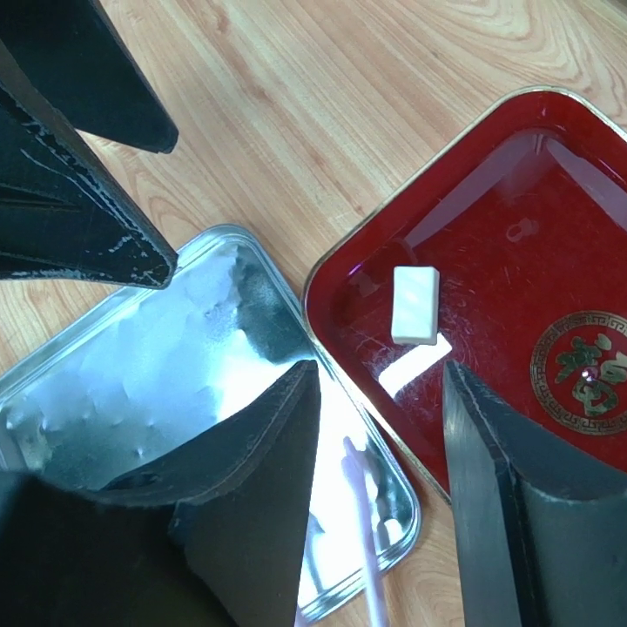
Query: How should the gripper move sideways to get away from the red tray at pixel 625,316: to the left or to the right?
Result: left
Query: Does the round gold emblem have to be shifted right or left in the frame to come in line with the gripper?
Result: left
